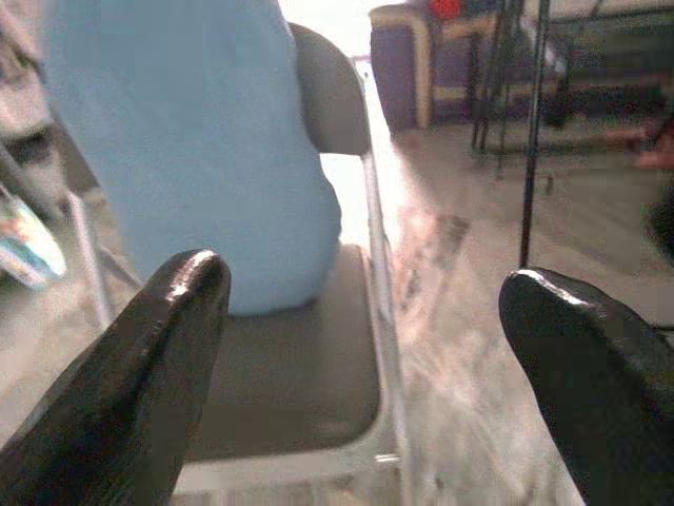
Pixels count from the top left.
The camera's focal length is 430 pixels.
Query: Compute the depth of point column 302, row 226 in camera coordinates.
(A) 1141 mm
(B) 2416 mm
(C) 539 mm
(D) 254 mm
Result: (C)
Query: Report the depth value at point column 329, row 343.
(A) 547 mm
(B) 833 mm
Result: (A)
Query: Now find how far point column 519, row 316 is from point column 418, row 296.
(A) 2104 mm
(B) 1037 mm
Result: (B)
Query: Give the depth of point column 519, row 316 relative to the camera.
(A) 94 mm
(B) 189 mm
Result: (A)
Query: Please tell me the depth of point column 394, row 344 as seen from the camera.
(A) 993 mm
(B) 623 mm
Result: (B)
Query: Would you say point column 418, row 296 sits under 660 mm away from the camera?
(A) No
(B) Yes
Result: (A)
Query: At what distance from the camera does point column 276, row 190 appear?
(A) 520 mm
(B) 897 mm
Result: (A)
